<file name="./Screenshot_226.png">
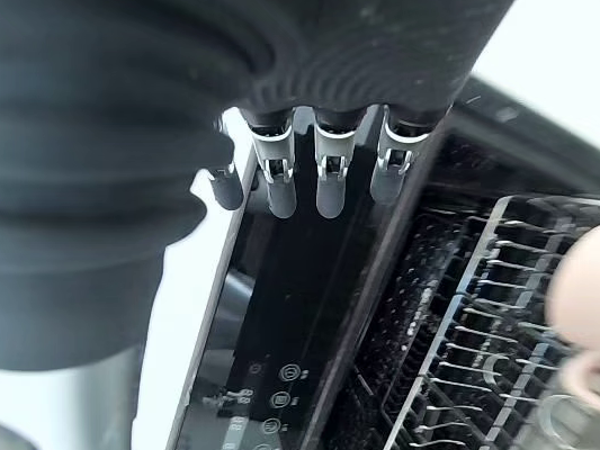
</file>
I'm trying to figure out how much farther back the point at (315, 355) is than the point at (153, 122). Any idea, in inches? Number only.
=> 7.2
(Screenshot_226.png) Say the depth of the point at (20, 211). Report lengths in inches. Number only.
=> 1.9
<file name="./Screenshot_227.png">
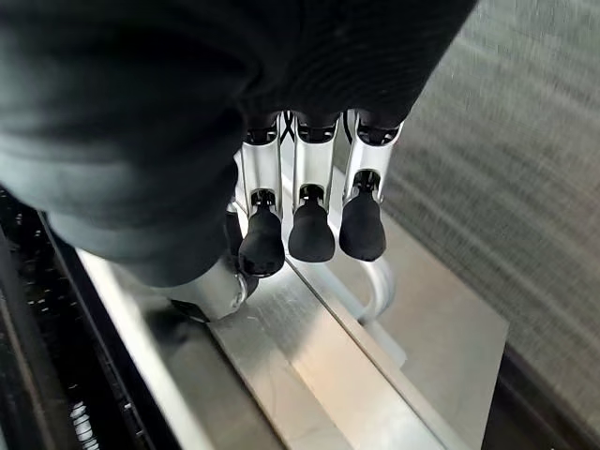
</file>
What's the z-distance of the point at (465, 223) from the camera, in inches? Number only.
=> 23.4
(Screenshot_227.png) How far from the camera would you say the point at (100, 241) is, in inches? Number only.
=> 2.6
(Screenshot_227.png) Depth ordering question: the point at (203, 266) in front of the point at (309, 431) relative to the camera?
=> yes
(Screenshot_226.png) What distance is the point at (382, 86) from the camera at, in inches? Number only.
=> 3.3
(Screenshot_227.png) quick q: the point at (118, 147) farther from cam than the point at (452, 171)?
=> no
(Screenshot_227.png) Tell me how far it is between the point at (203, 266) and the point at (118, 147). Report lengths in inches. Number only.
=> 1.8
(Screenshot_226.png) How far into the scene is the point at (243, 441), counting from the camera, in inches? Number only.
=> 9.3
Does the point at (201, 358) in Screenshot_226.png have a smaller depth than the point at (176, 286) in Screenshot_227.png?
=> no
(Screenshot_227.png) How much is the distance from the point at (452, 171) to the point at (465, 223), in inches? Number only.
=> 4.3
